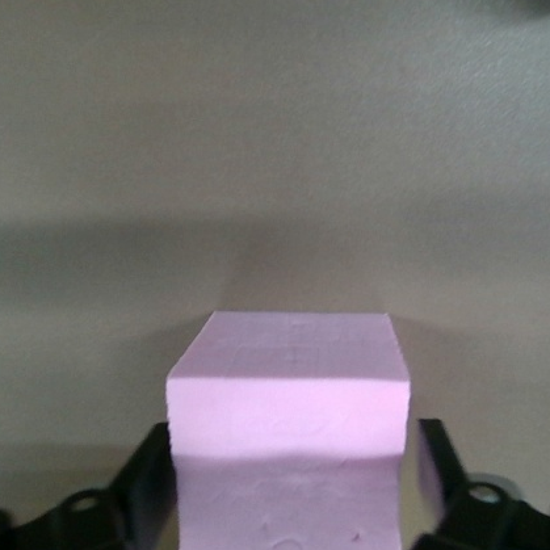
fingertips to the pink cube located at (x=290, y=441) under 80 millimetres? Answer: yep
